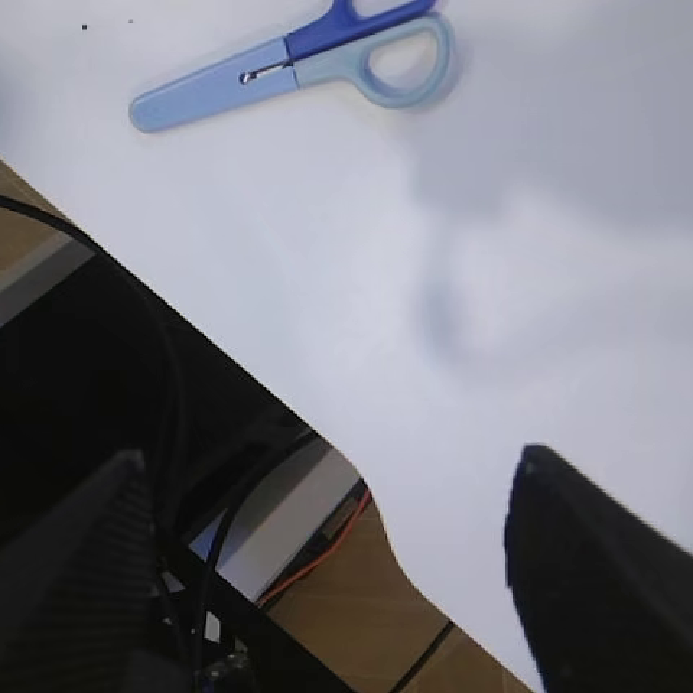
What's the distance from the claw tips to the blue scissors seen at (302, 65)? Measure in m.
0.172
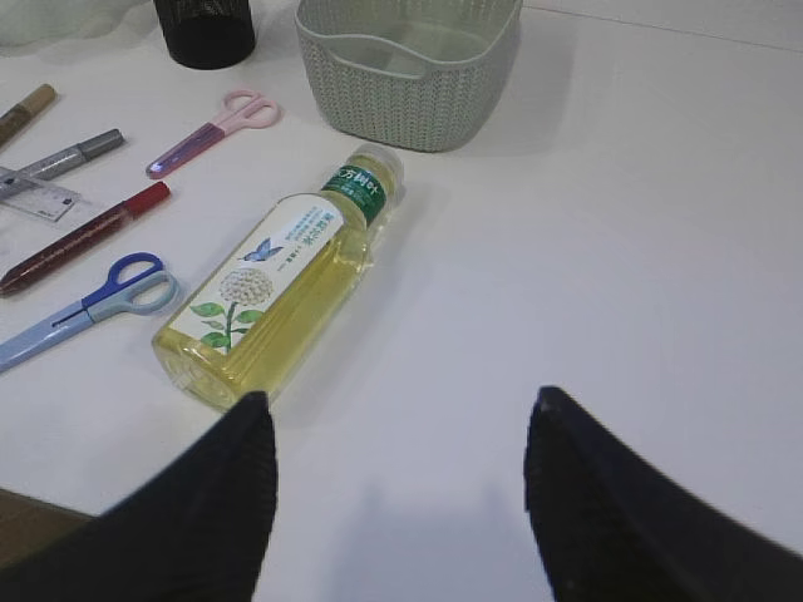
What's the distance from the claw tips to the bottle? Measure in m.
0.227
